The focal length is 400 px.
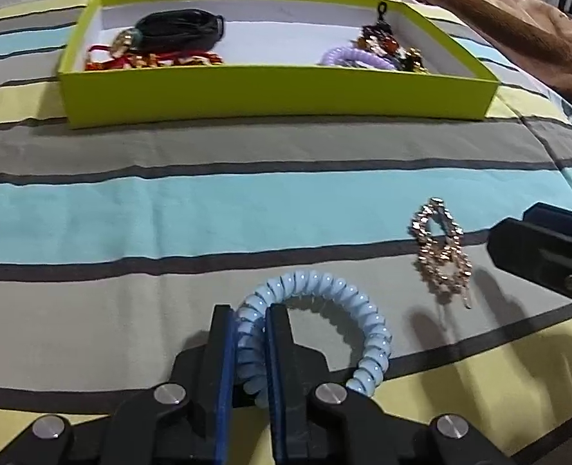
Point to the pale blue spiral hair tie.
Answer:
(322,332)

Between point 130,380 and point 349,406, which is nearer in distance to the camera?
point 349,406

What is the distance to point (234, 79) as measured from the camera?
7.39 inches

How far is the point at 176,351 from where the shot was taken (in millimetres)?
124

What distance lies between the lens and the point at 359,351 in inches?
5.31

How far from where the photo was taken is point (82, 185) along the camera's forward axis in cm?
16.1

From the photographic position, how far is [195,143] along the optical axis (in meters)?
0.19

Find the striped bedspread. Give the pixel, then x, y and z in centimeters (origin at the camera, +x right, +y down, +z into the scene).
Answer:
(61, 216), at (-9.5, -0.6, 14.8)

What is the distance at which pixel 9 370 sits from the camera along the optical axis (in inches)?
4.11

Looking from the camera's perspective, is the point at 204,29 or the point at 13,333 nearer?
the point at 13,333

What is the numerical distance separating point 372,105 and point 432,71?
11.8 cm

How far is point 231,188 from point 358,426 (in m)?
0.12

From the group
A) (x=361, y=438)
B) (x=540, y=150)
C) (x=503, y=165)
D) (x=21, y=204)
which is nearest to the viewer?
(x=361, y=438)

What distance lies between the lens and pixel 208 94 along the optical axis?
0.19 meters

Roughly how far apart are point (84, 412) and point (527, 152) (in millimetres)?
298

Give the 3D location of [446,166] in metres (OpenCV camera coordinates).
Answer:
(0.093, -0.037, 0.213)

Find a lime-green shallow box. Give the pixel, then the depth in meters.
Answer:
[273, 93], 0.201 meters

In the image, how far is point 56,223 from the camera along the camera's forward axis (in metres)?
0.15

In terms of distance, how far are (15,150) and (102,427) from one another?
16.3cm

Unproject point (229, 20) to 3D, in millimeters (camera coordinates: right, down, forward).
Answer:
(-45, -178, 296)
